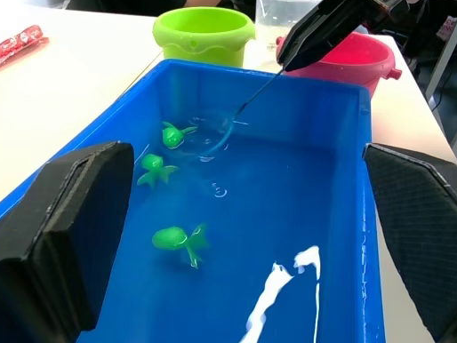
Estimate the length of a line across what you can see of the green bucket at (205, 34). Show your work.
Physical size: about 10.3 cm
Edges: (153, 28), (247, 40)
Size in pixels = sqrt((247 - 153)^2 + (40 - 28)^2) = 95 px
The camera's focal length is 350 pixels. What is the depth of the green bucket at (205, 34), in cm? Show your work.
Depth = focal length * physical size / size in pixels = 350 * 10.3 / 95 = 37.9 cm
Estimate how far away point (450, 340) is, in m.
0.066
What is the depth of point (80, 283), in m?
0.063
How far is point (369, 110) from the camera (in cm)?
24.5
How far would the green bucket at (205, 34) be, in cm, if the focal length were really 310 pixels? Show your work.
Depth = focal length * physical size / size in pixels = 310 * 10.3 / 95 = 33.6 cm
